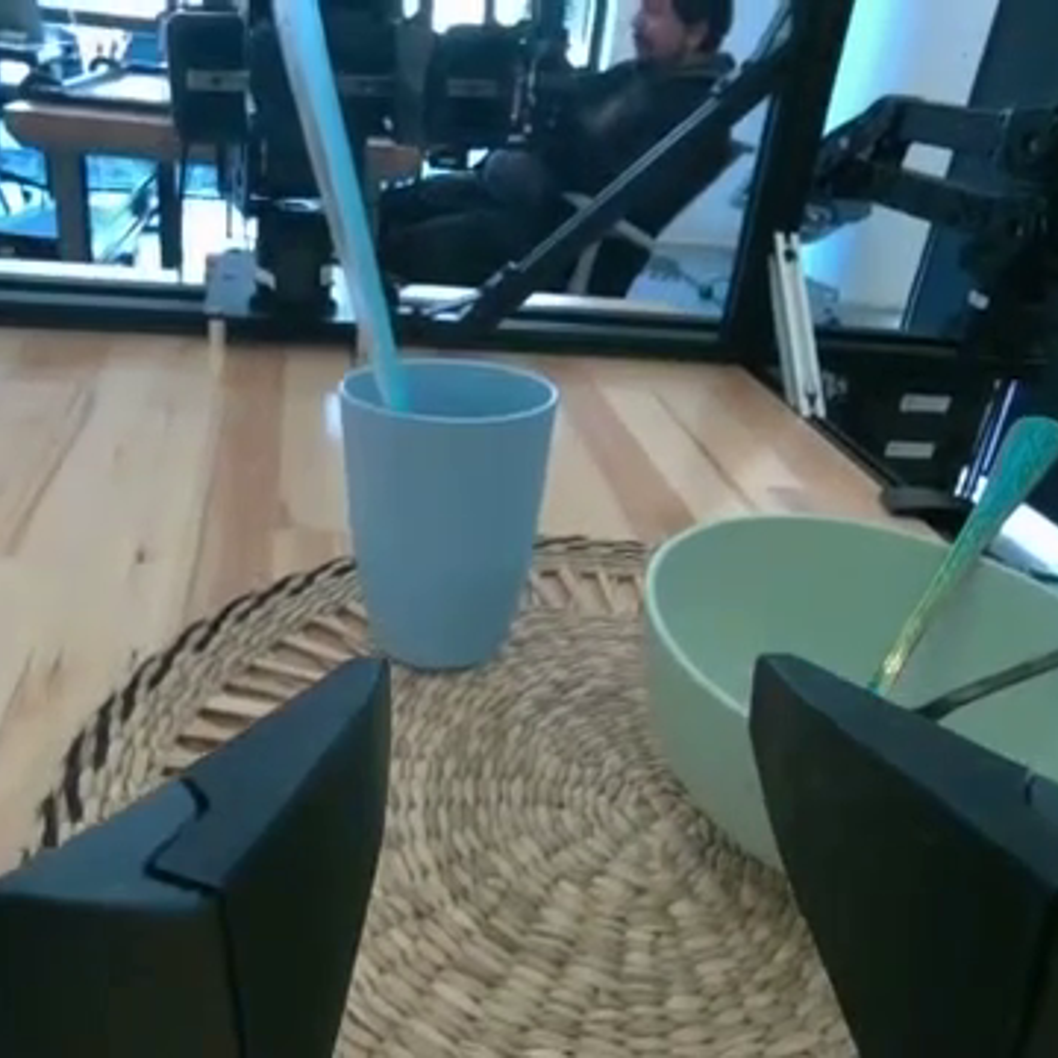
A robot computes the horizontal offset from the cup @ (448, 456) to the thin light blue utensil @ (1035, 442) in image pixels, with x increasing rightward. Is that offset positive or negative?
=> Positive.
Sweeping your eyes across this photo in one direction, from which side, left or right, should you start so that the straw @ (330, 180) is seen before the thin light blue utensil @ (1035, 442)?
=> Left.
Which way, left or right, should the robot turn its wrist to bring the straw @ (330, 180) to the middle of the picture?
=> Left.
